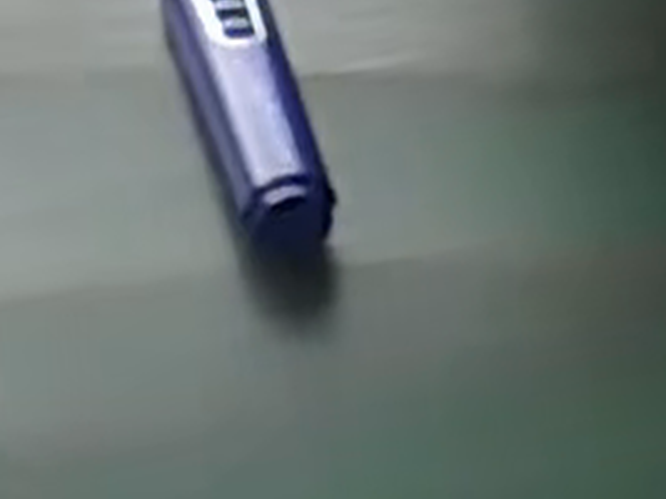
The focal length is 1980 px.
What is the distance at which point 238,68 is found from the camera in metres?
0.68

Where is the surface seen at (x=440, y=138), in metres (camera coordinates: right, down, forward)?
(0.040, -0.042, 0.752)

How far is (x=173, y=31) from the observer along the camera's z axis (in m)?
0.71

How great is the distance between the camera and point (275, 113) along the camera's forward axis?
65.7 cm

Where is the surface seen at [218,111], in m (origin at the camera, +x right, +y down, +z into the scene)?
(-0.039, -0.047, 0.668)

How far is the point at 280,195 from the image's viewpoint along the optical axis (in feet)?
2.06

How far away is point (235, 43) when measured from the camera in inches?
26.74

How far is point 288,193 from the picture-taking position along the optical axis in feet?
2.06

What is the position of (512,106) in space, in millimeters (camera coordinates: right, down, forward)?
(69, -55, 765)

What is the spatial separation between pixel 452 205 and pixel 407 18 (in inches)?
2.89

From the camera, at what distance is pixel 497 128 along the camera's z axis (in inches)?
30.00

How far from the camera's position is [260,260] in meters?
0.64

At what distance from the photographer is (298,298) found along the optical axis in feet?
2.11
